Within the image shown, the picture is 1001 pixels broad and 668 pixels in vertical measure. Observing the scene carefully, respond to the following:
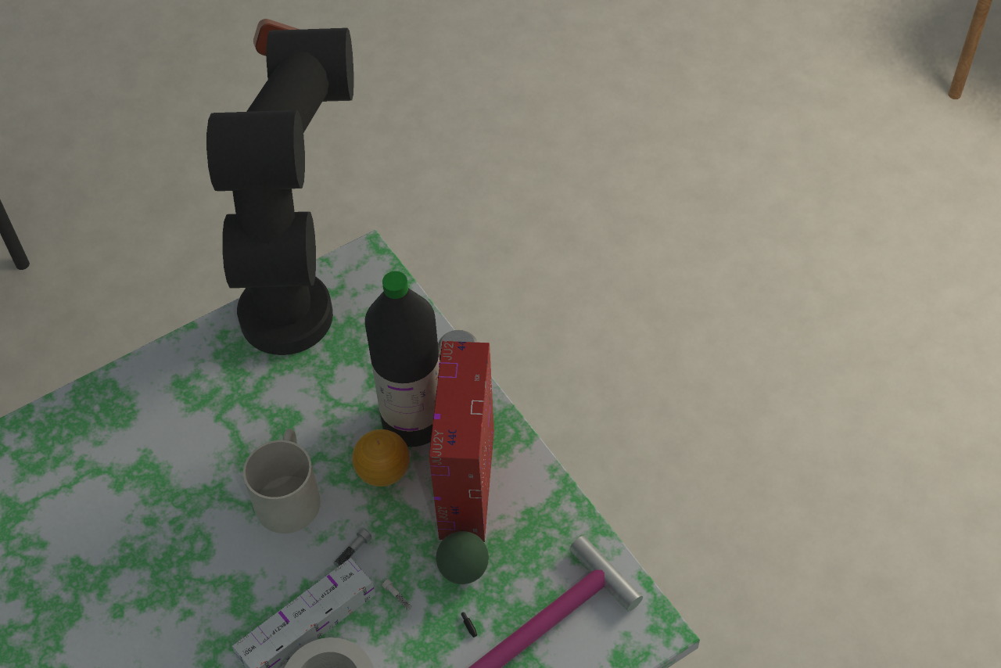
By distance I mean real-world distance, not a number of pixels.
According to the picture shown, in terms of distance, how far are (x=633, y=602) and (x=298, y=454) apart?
1.546 feet

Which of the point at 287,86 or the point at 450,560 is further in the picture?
the point at 287,86

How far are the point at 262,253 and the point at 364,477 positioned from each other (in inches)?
12.86

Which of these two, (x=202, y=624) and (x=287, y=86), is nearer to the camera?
(x=202, y=624)

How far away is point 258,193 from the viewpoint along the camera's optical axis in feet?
6.16

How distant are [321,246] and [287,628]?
1348mm

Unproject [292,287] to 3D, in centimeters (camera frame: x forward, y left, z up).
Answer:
(198.8, 28.7, 6.4)

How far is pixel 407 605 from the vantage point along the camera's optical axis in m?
1.82

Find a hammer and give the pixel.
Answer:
(566, 604)

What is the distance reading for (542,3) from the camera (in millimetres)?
3416

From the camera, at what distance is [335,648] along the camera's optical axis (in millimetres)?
1744

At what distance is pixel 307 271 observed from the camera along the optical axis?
1.93 meters

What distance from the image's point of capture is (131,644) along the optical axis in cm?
180.5

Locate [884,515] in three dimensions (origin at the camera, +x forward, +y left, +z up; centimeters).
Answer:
(260.2, -69.1, -32.7)

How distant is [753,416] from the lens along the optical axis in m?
2.73

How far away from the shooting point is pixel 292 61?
1995mm

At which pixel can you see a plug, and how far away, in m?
(469,625), 1.800 m

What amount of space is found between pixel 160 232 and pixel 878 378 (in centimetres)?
149.2

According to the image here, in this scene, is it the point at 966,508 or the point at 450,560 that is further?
the point at 966,508
